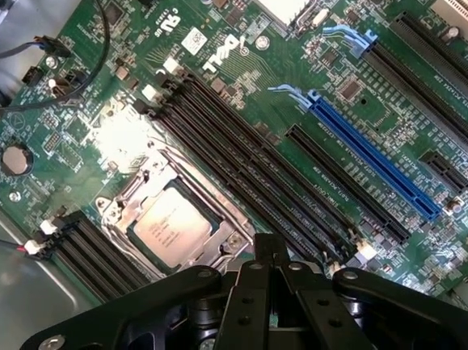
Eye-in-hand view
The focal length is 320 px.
Q1. Determine whether the metal-framed socket must move left or right to become horizontally centred in the image.
A1. Right.

Q2. If the robot picked up the green motherboard at pixel (249,84), which horizontal direction would it need to carry it to reach the metal-framed socket?
A2. Left.

Q3. Which way must the cpu move to reach the green motherboard at pixel (249,84), left or right?
A3. Right.

Q4. Can you confirm whether the cpu is narrower than 0.02 m?
A4. Nope.

Q5. Vertically in the image, from the green motherboard at pixel (249,84) to the cpu: up or down?
A5. Down.

Q6. If the robot picked up the metal-framed socket and carried it over to the green motherboard at pixel (249,84), would it move up or down in the image?
A6. Up.

